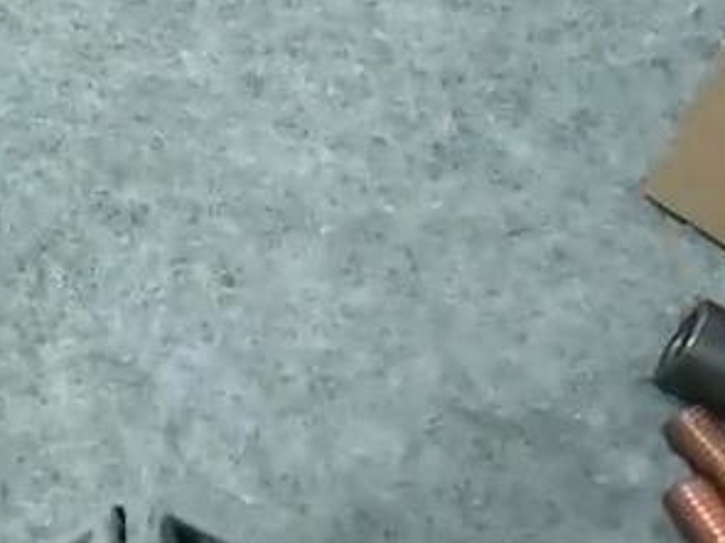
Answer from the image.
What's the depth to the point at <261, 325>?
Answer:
19.5cm
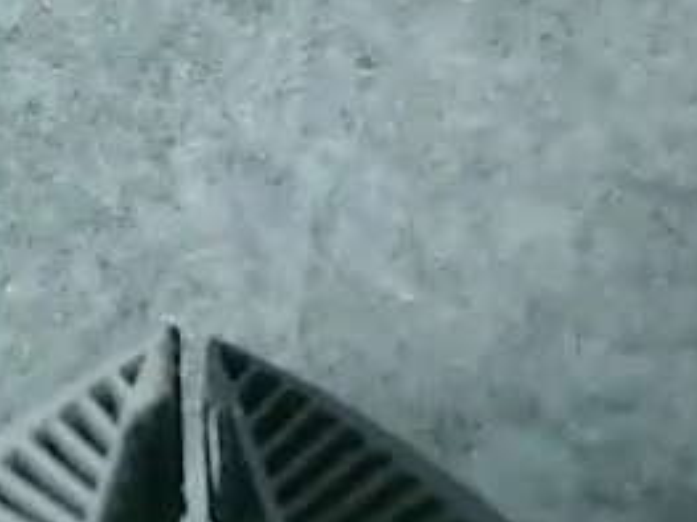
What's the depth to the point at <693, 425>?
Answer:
18.3cm
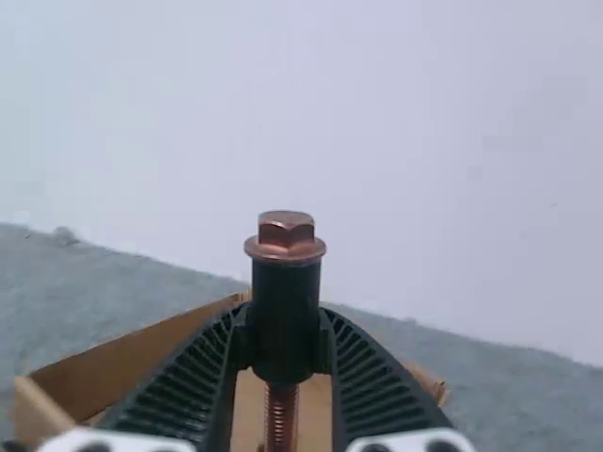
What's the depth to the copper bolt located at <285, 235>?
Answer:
10.6cm
